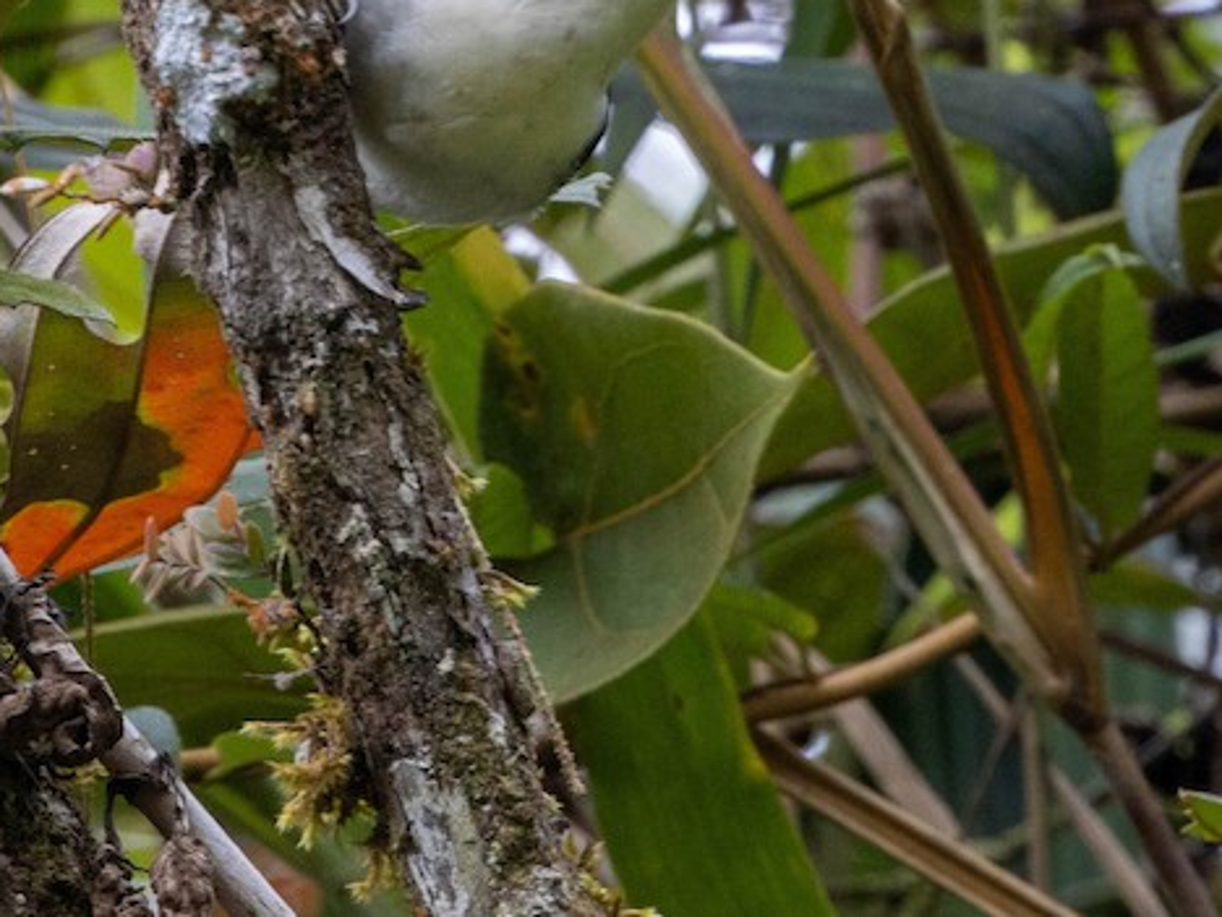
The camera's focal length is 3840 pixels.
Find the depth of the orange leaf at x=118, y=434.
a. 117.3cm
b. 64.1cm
b

